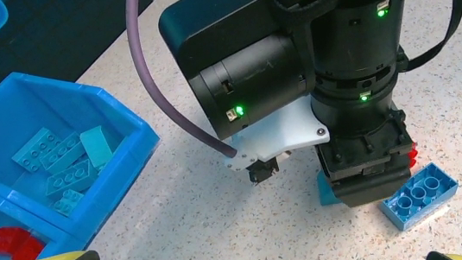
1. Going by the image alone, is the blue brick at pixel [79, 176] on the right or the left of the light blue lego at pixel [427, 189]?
left
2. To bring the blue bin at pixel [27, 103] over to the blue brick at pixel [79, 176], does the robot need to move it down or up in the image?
down
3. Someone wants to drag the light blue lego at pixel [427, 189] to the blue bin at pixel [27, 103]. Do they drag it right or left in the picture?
left
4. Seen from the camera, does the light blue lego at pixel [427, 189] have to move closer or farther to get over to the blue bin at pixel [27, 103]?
farther
